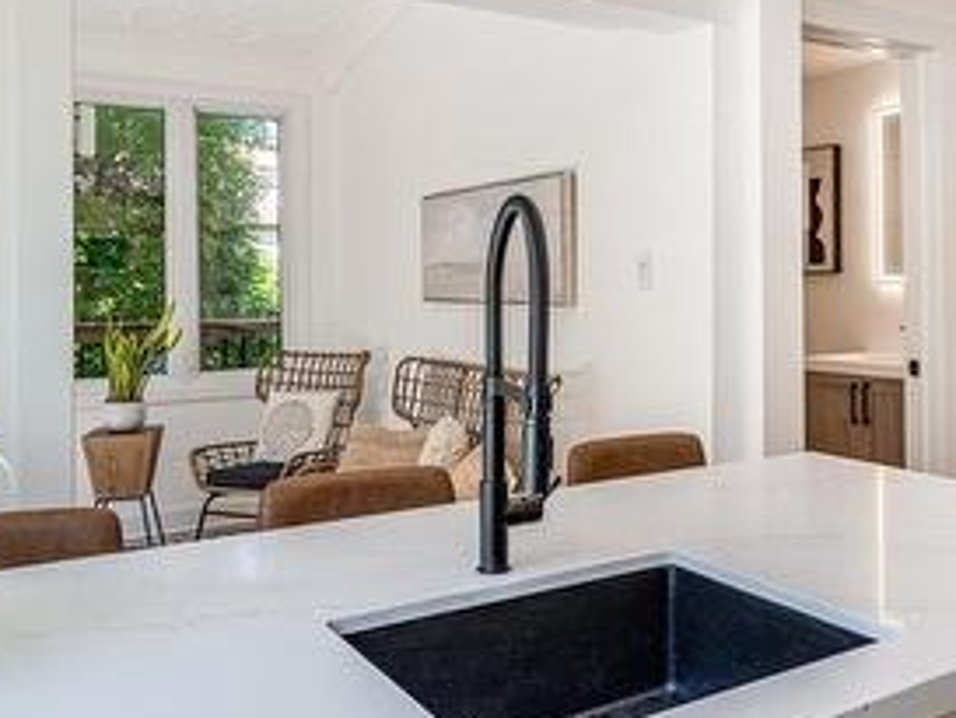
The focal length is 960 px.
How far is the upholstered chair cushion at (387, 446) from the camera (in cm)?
380.3
